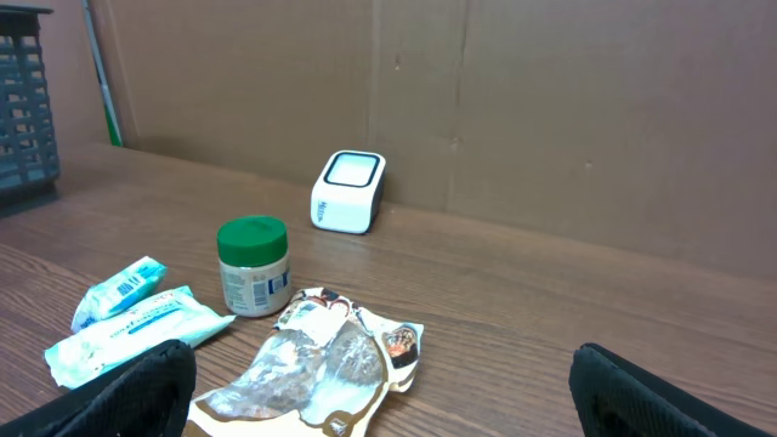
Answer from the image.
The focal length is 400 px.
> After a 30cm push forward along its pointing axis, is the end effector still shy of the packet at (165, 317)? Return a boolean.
False
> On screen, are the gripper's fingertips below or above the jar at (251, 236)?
Below
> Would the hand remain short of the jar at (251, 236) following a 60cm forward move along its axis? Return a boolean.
False
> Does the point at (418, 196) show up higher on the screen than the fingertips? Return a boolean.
True
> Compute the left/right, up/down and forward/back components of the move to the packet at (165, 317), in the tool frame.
19.4cm left / 15.2cm down / 20.3cm forward
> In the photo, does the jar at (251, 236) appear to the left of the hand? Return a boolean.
True
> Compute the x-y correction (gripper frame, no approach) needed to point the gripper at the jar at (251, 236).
12.7cm left / 10.0cm down
